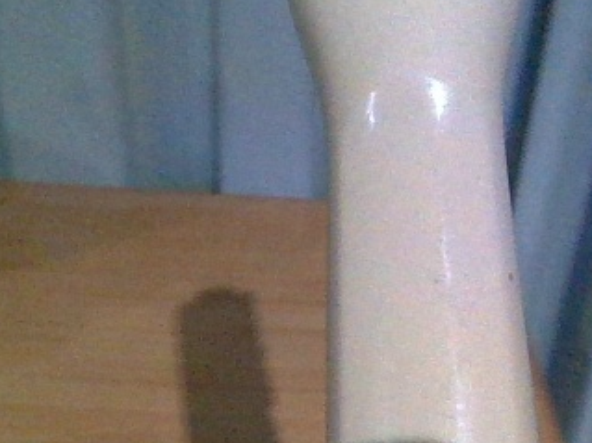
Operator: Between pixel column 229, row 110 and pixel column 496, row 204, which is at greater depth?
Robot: pixel column 229, row 110
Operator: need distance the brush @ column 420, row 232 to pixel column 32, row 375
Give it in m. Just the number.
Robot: 0.46
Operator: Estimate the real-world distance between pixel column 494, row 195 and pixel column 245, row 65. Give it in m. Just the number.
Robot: 0.62
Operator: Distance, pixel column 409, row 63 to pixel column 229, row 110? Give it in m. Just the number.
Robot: 0.62
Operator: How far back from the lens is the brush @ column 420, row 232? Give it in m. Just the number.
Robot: 0.08
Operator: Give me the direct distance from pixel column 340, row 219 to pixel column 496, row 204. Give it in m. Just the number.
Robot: 0.02
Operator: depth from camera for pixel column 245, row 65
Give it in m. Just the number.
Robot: 0.69
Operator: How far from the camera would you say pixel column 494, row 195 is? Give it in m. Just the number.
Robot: 0.09
